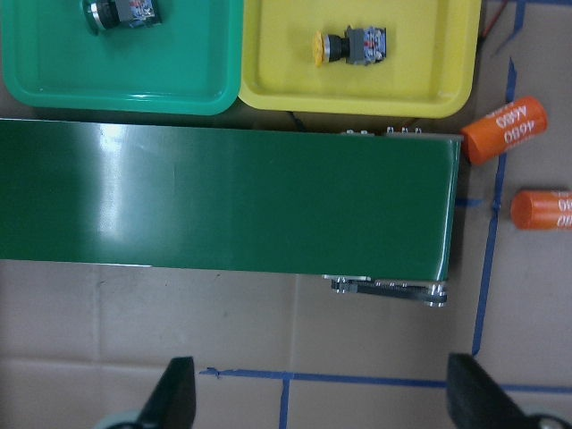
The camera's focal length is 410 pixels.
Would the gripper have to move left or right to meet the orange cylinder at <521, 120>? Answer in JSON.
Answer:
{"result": "right"}
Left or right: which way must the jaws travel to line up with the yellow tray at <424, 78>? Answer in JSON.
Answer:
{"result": "right"}
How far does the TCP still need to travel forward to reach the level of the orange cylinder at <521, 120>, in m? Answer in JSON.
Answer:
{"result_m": 0.290}
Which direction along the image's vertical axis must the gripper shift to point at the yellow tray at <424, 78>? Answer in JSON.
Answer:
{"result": "up"}
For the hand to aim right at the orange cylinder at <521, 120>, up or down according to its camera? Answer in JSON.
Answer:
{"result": "up"}
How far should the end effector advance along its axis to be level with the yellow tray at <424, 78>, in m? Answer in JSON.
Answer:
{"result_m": 0.332}
